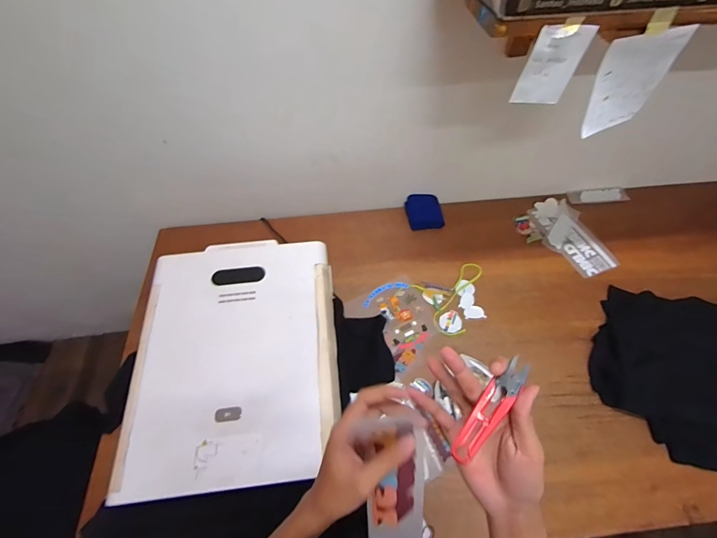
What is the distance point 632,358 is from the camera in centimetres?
83.5

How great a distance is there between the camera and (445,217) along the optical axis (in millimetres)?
1128

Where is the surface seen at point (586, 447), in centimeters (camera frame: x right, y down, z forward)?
(51.0, 40.0, 77.6)

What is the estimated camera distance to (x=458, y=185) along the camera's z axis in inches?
45.80

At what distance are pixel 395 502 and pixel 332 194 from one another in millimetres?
948

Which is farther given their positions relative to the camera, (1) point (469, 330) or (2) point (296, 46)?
(1) point (469, 330)

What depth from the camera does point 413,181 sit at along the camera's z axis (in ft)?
3.69

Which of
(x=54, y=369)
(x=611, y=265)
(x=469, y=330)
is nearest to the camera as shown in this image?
(x=469, y=330)

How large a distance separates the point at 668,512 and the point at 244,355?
0.93 meters

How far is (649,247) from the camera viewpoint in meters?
1.11

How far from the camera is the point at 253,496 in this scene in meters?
0.69

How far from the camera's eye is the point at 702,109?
1264 mm

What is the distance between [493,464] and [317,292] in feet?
1.68

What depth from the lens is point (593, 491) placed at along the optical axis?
2.399 ft

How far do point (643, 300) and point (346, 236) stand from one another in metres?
0.86

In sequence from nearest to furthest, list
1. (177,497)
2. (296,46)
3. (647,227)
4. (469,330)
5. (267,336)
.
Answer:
(177,497) < (267,336) < (296,46) < (469,330) < (647,227)

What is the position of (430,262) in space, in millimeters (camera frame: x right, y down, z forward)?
(216, -20, 1038)

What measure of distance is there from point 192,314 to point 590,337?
980mm

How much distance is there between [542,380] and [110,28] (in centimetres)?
132.3

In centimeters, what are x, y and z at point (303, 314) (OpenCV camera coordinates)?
(-12.1, 10.0, 75.7)

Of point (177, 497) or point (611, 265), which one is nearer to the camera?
point (177, 497)

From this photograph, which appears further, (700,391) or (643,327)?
(643,327)

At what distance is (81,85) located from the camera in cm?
89.5
